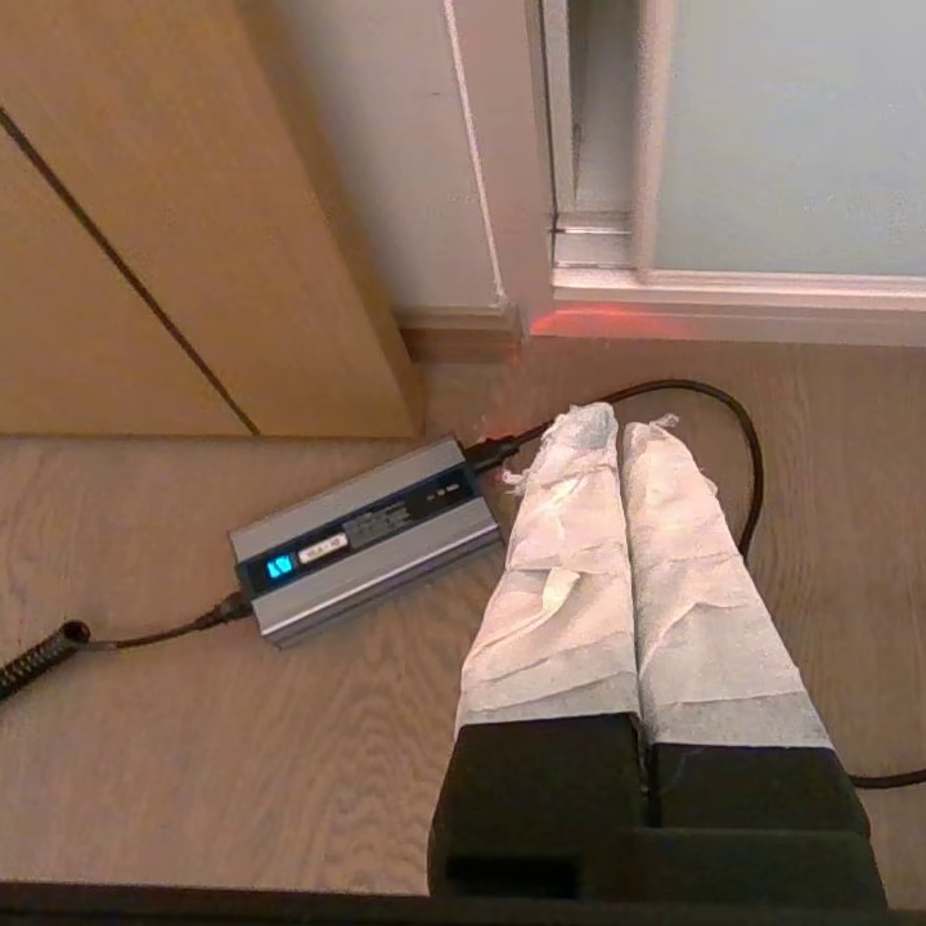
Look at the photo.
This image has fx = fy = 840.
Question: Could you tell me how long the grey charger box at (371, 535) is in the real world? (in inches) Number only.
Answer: 8.8

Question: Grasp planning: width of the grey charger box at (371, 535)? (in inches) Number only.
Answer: 4.3

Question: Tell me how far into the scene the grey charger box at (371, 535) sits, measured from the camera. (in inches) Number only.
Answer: 29.5

